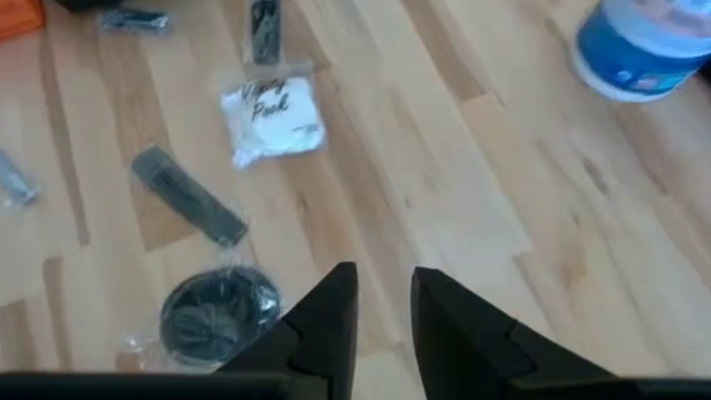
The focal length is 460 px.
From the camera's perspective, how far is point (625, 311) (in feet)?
1.213

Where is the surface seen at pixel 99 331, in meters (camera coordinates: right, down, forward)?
(-0.210, 0.108, 0.366)

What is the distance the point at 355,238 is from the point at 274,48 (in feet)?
0.692

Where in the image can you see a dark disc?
[216, 308]

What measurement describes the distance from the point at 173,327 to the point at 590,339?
33.0cm

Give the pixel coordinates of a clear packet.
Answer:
[272, 120]

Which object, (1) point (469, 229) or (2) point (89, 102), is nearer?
(1) point (469, 229)

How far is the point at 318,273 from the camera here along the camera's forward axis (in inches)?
15.04

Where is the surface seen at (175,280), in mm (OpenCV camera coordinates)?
(-152, 68, 381)

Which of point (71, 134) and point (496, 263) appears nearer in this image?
point (496, 263)

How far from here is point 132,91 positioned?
44.3 cm

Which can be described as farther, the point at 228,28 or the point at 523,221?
the point at 228,28

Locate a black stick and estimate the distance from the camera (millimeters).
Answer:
(187, 192), 405 millimeters

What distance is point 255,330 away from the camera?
0.360m

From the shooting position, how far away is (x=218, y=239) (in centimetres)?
39.0

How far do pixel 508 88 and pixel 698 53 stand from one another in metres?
0.145

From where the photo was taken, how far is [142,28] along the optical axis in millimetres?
465

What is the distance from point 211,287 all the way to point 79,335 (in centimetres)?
11.5

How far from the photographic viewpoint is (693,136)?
422 mm

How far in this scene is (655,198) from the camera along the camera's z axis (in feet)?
1.318
